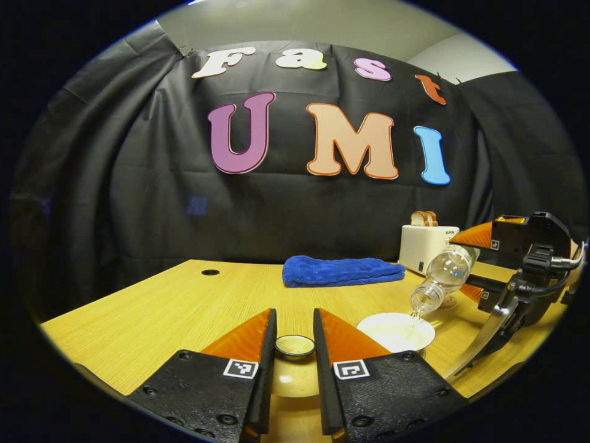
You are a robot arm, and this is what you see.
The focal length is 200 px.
<question>Find the distance between the folded blue towel @ (341, 271) and the camera. In mm, please. Write numbers in words.</question>
<answer>five hundred eight millimetres</answer>
<question>What distance separates the white toaster @ (426, 246) from the surface at (350, 238), in mm? Write numbers in words.</question>
<answer>two hundred fifty-nine millimetres</answer>
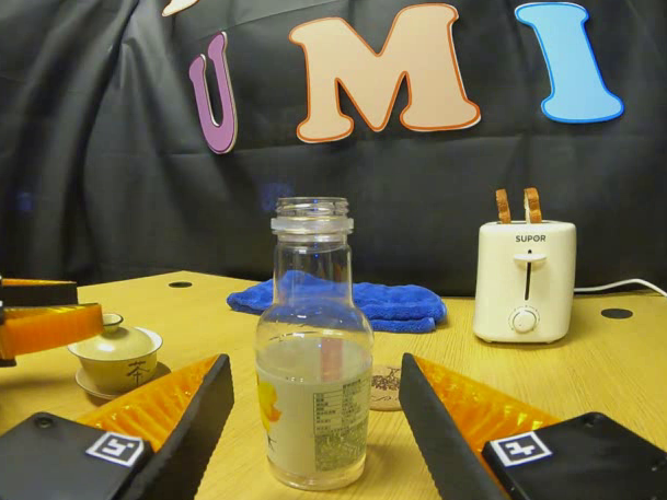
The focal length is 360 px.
<question>Find the distance between the teacup @ (119, 352) and the camera. In mm, please. Write numbers in words.</question>
<answer>two hundred fifty millimetres</answer>
<question>What distance separates the white toaster @ (525, 280) from the teacup @ (119, 352), in mm? Write numbers in words.</question>
<answer>four hundred thirteen millimetres</answer>
